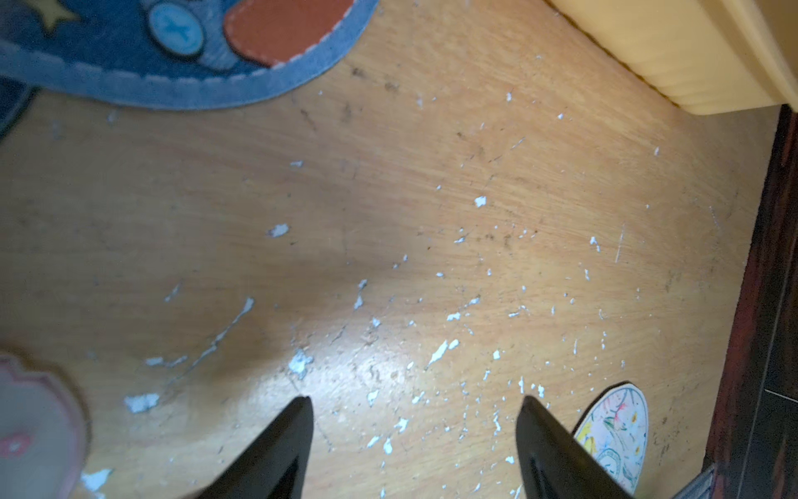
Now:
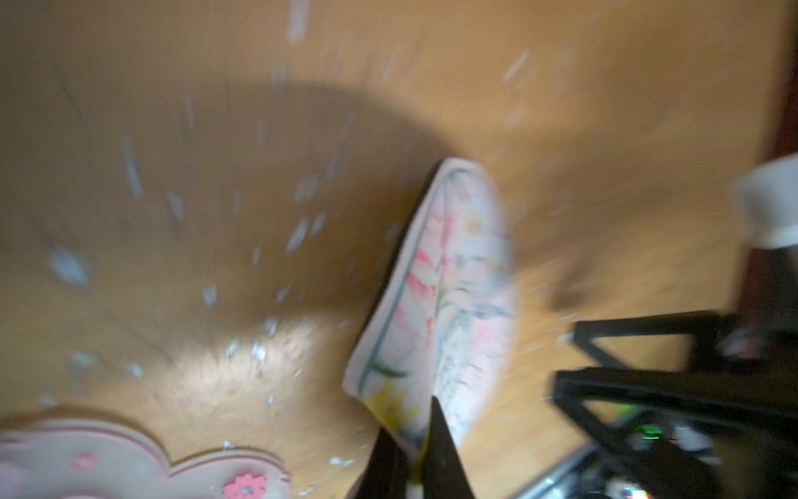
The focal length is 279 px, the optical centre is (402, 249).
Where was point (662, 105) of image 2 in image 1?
[685, 266]
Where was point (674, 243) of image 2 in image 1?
[681, 379]
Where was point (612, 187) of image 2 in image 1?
[647, 327]
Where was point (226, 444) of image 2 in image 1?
out of view
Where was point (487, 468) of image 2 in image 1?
out of view
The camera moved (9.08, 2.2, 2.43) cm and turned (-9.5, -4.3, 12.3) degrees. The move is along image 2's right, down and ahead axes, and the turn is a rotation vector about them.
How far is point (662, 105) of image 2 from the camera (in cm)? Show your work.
In image 1: (685, 266)
Lens distortion: small, but non-square pixels can throw off triangulation
Estimated depth: about 25.4 cm
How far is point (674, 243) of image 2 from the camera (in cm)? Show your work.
In image 1: (681, 379)
Lens distortion: small
With the camera's turn undone = (681, 379) rotated by (9.5, 4.3, -12.3) degrees = (730, 270)
Shift in x = 730 - 674 = 56 px
Pixels from centre = 730 - 402 = 328 px
Depth = (focal length * move right - pixels from centre * move ahead) / shift = (279 * 9.08 - 328 * 2.43) / 56 = (2533.32 - 797.04) / 56 = 1736.28 / 56 = 31.0 cm
